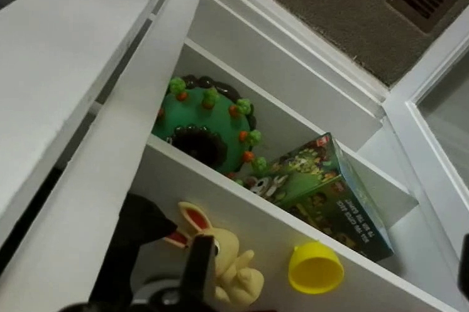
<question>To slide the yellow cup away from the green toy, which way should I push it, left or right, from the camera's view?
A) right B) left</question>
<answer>A</answer>
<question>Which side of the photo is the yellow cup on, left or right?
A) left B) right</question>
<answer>B</answer>
